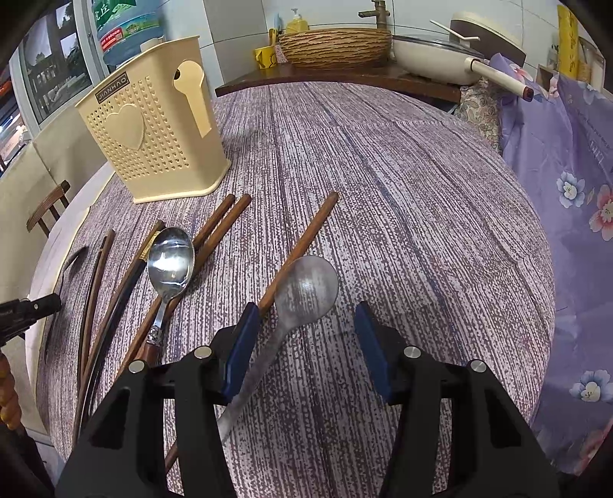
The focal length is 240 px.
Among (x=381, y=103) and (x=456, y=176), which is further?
(x=381, y=103)

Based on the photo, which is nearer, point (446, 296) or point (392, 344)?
point (392, 344)

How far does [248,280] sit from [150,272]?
73 millimetres

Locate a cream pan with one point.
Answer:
(433, 57)

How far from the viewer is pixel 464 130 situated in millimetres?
259

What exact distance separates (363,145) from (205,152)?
0.546 ft

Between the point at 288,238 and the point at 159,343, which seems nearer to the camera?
the point at 159,343

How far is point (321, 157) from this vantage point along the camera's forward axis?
23.2cm

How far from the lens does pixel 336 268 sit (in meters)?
0.148

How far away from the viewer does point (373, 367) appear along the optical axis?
0.240 feet

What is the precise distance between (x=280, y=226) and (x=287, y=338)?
8.6 centimetres

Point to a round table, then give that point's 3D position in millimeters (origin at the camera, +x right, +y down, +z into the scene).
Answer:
(402, 184), at (83, -55, 188)

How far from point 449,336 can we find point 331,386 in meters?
0.071

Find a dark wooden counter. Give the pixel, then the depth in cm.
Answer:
[345, 78], 51.4 cm

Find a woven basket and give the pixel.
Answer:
[335, 41]

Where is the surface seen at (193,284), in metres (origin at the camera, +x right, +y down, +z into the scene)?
(-0.081, 0.026, 0.153)

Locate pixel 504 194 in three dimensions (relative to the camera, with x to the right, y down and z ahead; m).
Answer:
(0.199, -0.054, 0.172)

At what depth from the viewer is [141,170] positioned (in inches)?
7.76

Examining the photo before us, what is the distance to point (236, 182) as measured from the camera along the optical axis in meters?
0.221

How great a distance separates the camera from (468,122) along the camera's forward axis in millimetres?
463

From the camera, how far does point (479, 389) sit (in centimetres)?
4.7
